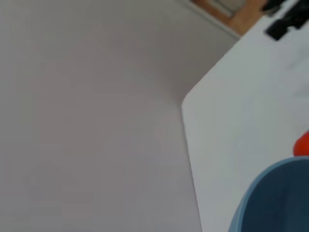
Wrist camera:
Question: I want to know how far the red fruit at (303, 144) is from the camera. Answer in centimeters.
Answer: 32.5 centimeters

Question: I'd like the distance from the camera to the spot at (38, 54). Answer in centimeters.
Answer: 53.2 centimeters

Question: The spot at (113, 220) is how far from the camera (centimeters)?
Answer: 41.5 centimeters

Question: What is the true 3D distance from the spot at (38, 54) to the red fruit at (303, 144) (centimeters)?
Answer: 44.6 centimeters

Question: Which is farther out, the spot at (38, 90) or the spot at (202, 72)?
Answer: the spot at (202, 72)

